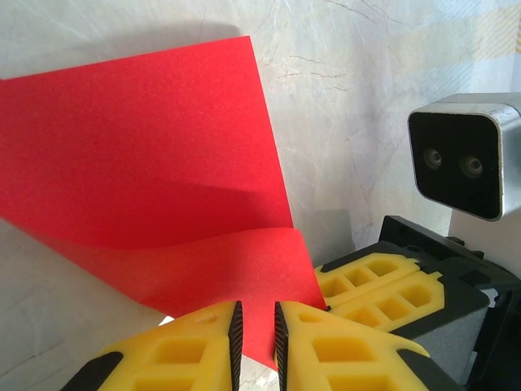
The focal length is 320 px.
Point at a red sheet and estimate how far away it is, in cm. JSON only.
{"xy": [131, 155], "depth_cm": 7.8}
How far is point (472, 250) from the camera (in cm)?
14.7
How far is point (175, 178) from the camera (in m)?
0.087
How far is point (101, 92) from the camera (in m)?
0.071
